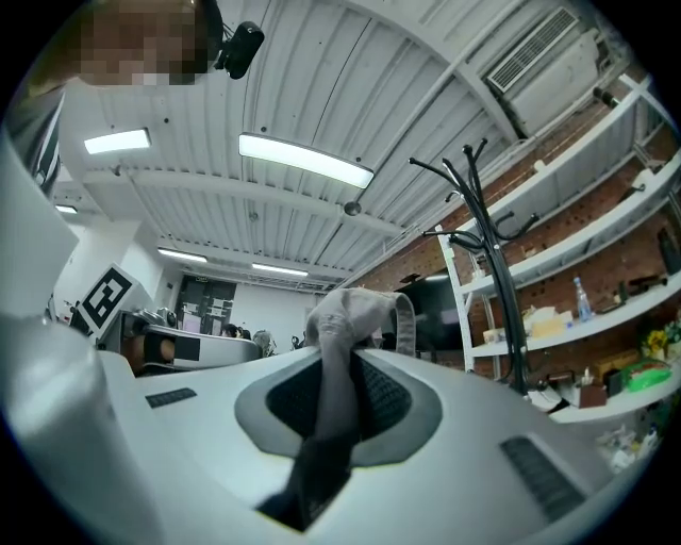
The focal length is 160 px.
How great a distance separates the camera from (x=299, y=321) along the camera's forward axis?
448.7cm

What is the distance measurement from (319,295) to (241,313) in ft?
7.800

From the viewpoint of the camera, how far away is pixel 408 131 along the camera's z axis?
47.93 inches

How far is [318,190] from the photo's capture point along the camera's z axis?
189.2 cm

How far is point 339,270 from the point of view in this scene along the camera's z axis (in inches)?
158.09

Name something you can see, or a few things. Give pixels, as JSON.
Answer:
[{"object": "cap", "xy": [356, 310]}]

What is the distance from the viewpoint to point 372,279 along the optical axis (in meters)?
3.073

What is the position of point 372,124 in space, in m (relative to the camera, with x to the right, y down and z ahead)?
(0.289, -1.341, 1.174)

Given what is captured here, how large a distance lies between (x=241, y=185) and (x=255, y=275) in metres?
2.579

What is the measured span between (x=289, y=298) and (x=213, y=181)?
12.031ft

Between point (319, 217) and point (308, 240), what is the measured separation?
0.641m

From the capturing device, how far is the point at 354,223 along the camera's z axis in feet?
7.354

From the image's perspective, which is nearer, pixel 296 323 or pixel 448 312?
pixel 448 312

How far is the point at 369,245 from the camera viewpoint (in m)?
3.067

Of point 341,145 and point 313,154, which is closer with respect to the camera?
point 313,154

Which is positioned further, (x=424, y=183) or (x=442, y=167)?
(x=424, y=183)

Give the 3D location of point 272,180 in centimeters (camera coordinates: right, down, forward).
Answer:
(-84.3, -108.7, 174.0)

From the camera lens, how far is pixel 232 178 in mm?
1620
